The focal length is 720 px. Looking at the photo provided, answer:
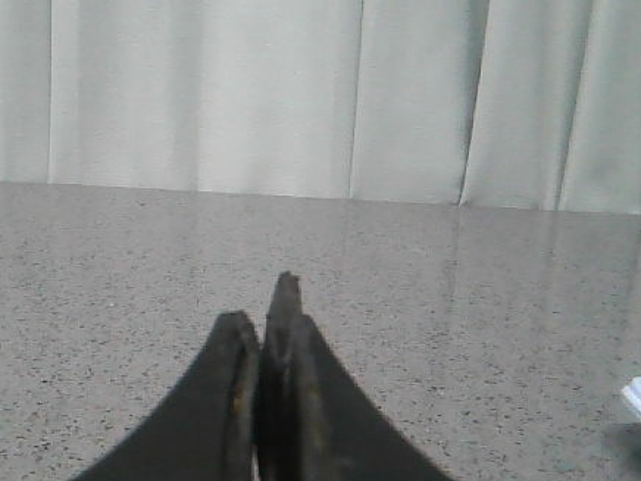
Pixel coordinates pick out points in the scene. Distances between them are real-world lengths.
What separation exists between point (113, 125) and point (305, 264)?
0.966 feet

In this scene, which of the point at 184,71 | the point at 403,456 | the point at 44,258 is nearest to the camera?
the point at 403,456

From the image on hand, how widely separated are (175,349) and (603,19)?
21.32 inches

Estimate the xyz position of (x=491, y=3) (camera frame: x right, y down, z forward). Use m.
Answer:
(0.161, -0.224, 0.684)

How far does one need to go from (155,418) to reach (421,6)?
66.3 centimetres

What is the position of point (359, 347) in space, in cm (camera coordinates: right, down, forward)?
(2.2, 6.1, 41.8)

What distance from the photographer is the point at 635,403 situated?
31.9 centimetres

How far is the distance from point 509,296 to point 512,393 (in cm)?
14.4

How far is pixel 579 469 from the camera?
322 mm

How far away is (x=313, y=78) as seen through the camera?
2.338ft

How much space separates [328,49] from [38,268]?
354 millimetres

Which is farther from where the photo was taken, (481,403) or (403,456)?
(481,403)

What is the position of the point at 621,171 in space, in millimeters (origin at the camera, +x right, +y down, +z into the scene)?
(308, -72, 766)

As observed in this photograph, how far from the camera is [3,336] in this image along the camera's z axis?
0.400 meters

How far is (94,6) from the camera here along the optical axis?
0.682 meters

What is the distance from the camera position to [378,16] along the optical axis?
69.0 cm

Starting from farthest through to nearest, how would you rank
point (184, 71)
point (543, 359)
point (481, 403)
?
1. point (184, 71)
2. point (543, 359)
3. point (481, 403)

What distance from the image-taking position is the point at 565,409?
1.214ft

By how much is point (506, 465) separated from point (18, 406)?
21.9 cm

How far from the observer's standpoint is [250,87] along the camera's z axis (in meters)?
0.716

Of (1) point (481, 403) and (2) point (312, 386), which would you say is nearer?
(2) point (312, 386)

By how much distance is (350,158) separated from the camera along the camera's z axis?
2.433 ft

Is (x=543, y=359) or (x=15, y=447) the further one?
(x=543, y=359)
